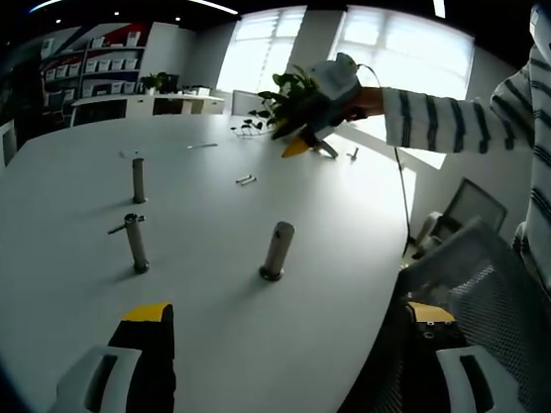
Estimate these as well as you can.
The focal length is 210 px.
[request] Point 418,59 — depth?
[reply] 1511 mm.
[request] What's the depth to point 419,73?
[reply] 1573 mm, roughly.
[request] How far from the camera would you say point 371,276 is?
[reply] The depth is 263 mm.
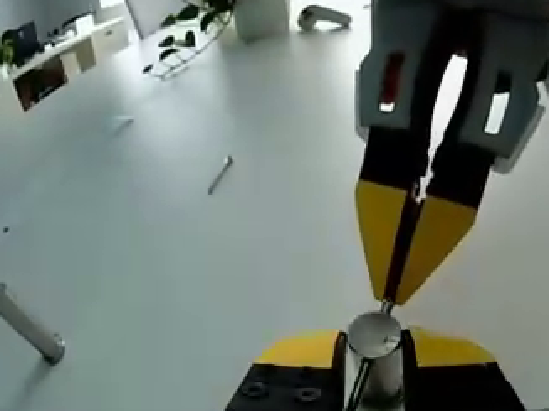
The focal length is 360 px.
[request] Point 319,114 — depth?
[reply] 392 mm.
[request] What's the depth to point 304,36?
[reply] 700 mm, roughly.
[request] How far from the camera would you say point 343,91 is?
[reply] The depth is 431 mm.
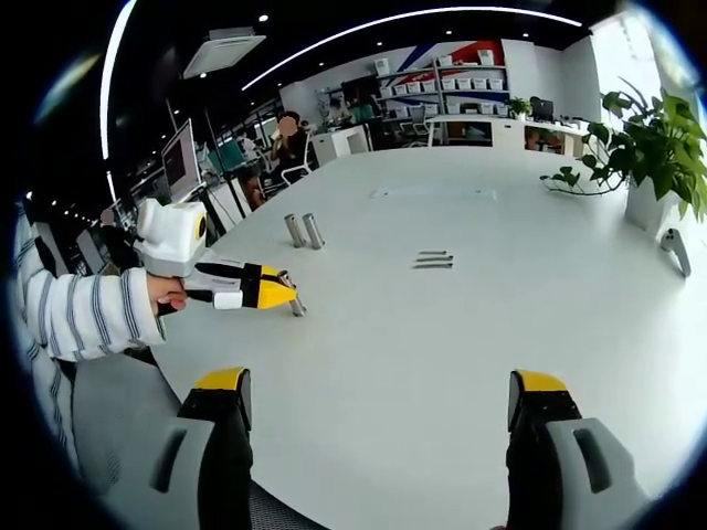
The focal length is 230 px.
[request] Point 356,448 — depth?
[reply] 156 mm.
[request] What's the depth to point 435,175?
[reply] 610 mm, roughly.
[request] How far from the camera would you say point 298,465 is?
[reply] The depth is 146 mm.
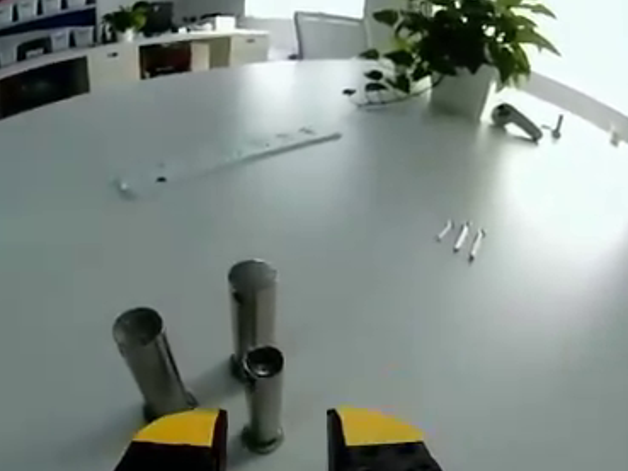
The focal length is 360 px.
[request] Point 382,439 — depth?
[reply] 85 mm.
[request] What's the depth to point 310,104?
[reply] 618 mm, roughly.
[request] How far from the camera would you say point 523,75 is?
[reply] The depth is 642 mm.
